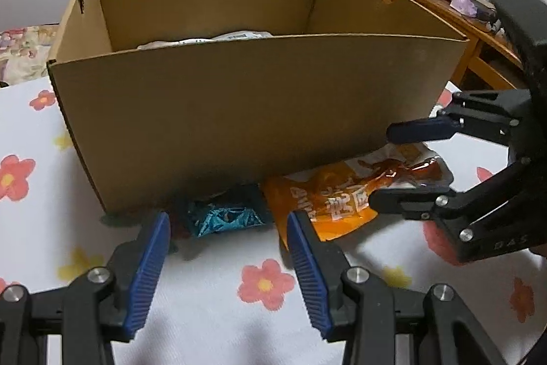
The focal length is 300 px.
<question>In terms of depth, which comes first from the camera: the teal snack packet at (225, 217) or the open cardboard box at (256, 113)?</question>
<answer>The open cardboard box.</answer>
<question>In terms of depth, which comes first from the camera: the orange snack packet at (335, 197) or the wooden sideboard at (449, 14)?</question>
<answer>The orange snack packet.</answer>
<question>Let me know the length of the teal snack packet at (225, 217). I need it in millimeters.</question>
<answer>About 59 millimeters.</answer>
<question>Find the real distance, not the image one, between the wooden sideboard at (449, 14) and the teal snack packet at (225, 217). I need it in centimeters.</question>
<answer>About 134.9 centimeters.</answer>
